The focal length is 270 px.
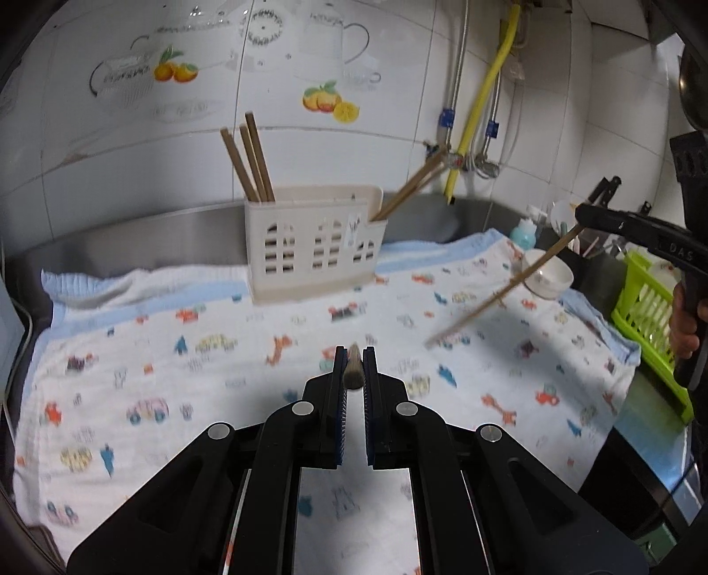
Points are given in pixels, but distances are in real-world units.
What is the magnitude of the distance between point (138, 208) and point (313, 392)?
0.389 metres

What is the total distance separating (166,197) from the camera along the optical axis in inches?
12.08

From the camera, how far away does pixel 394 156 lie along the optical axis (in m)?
0.467

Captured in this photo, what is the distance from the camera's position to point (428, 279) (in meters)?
0.468

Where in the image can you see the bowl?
(549, 277)

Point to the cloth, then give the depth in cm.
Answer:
[177,376], 23.0 cm

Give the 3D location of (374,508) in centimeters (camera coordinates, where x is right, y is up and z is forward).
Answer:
(1.4, -17.6, 16.2)

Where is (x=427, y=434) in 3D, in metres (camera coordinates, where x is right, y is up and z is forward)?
(0.020, -0.042, 0.067)

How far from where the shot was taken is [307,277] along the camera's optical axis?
35.9 centimetres

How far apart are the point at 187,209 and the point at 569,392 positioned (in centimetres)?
59.0

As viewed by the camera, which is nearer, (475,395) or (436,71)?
(475,395)

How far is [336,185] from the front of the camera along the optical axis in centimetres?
36.9

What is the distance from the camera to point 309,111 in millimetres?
347

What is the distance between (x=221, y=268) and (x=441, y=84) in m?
0.529

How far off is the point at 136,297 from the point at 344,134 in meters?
0.409

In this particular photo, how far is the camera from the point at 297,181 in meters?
0.406

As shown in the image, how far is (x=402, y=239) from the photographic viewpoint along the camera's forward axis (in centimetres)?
56.2

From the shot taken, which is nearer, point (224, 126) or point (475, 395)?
point (475, 395)

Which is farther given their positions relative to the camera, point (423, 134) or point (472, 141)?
point (472, 141)

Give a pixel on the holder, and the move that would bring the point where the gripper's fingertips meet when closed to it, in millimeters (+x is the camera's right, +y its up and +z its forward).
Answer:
(314,248), offset (-52, 83, 206)
